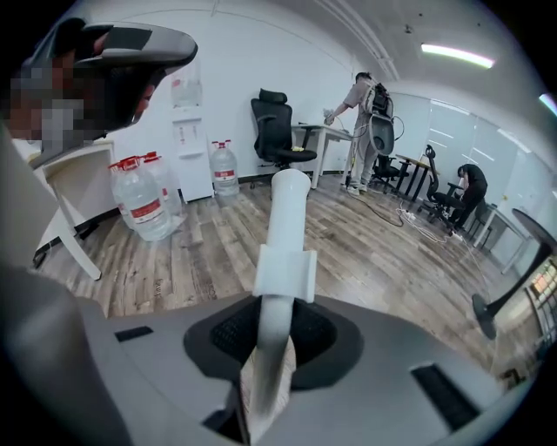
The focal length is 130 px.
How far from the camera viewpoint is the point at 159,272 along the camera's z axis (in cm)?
51.2

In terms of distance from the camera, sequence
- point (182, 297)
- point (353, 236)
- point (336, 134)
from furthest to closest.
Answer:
point (336, 134) → point (353, 236) → point (182, 297)

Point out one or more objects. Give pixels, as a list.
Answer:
- handle (288, 218)

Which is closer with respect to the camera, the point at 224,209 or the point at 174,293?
the point at 174,293

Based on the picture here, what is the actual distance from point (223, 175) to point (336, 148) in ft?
7.17

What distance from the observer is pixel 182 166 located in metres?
0.92

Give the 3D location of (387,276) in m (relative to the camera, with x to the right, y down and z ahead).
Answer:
(0.605, 0.273, 0.579)

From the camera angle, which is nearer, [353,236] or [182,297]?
[182,297]

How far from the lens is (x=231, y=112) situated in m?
1.07

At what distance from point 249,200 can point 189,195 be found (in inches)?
22.67

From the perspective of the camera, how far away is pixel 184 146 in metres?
0.85

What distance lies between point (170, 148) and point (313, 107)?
1872mm

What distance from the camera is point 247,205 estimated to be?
1122 mm

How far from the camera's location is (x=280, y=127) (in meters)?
1.27

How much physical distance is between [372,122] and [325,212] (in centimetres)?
119.5

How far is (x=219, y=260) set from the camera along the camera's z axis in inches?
24.61

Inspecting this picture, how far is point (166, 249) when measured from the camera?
638mm

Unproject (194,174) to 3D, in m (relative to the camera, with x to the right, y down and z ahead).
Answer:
(-0.743, -0.467, 1.013)
